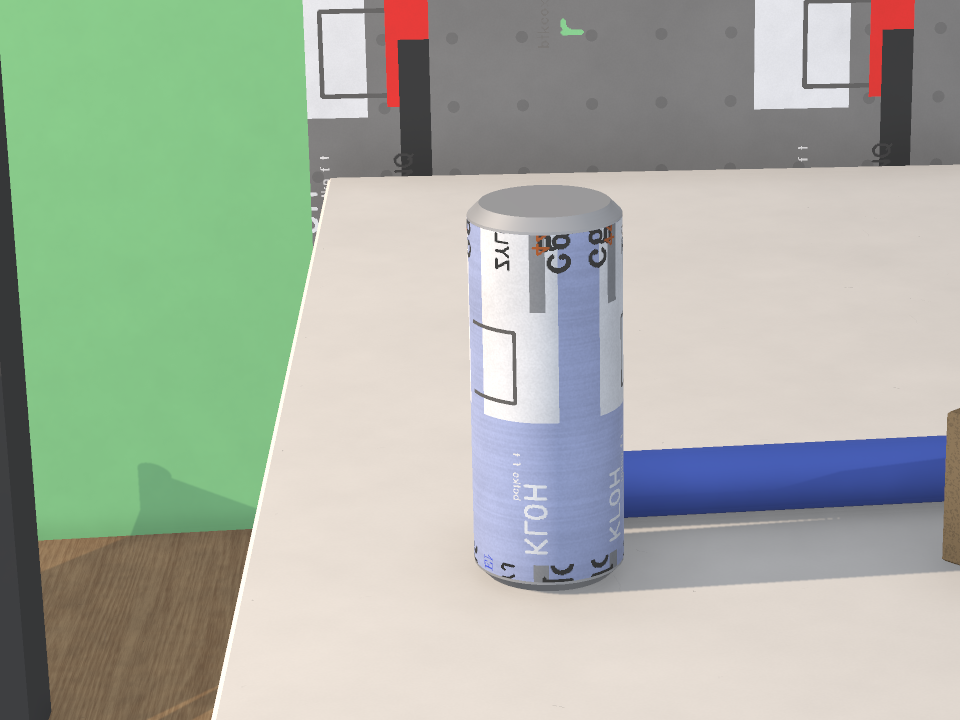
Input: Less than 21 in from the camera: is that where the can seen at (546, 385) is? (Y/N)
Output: N
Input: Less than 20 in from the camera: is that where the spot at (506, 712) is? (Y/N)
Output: N
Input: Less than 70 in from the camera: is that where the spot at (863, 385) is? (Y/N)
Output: Y
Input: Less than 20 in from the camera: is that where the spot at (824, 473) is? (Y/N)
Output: N
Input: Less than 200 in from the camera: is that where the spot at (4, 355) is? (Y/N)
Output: Y
